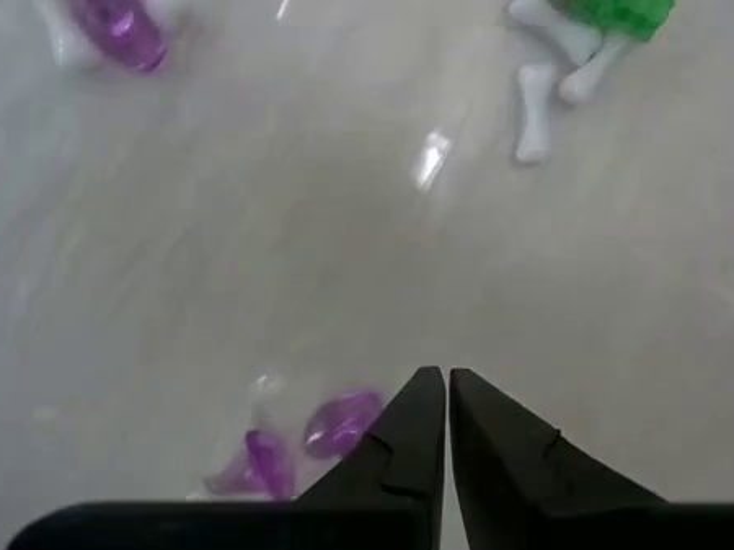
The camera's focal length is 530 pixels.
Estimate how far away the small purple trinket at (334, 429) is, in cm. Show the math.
Real span ≈ 2.4 cm
Edges: (314, 456), (366, 389)
Span in the image = √((366 - 314)² + (456 - 389)²) = 85 px
Distance = focal length · real span / span in the image = 530 · 2.4 / 85 = 15.0 cm
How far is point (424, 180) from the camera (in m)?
0.138
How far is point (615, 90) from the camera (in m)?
0.141
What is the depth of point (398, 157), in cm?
13.5
